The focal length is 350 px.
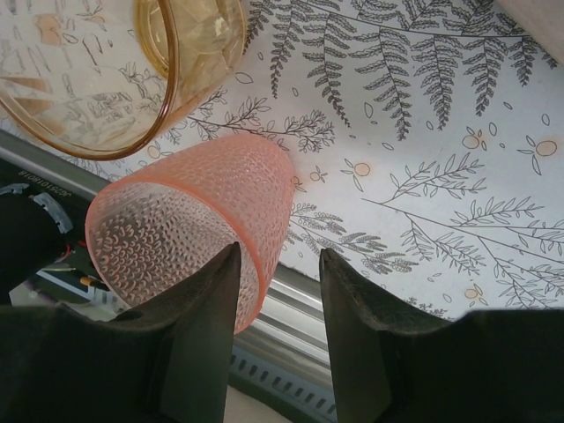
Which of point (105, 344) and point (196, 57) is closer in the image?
point (105, 344)

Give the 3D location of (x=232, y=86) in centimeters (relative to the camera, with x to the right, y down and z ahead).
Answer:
(-2.9, -7.0, 19.5)

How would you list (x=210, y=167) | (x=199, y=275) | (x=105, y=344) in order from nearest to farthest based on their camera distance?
1. (x=105, y=344)
2. (x=199, y=275)
3. (x=210, y=167)

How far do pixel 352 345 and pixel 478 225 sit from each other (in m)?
0.153

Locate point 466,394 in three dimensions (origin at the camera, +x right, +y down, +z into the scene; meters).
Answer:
(0.019, 0.020, 0.036)

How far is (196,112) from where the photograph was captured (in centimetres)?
20.8

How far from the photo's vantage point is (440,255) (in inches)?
8.27

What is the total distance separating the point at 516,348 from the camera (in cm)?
3.3

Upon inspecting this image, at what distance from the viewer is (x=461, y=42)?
0.513ft

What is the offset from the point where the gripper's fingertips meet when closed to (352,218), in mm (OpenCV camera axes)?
(44, -14, 65)

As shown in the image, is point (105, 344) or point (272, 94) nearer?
point (105, 344)

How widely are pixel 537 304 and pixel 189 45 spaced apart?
236 millimetres

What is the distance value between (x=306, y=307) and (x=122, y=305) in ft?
0.574

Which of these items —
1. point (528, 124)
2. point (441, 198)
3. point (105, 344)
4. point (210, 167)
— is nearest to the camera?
point (105, 344)

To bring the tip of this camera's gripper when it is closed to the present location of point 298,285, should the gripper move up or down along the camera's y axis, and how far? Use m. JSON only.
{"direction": "down", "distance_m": 0.035}

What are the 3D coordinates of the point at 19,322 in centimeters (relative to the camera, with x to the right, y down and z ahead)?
(-2.6, 1.1, 3.4)

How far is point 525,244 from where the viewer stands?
193 mm

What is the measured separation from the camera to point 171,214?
170mm

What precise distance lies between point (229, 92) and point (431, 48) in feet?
0.350

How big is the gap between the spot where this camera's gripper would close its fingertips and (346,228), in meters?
0.081

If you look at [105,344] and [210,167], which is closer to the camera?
[105,344]

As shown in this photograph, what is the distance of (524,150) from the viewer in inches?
6.70

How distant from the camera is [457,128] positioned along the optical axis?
174mm

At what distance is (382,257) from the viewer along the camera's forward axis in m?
0.222

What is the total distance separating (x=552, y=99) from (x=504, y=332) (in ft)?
0.564

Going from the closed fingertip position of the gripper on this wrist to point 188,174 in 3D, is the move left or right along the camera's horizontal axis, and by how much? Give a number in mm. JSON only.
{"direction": "left", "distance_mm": 33}

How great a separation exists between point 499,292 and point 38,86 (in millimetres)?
326
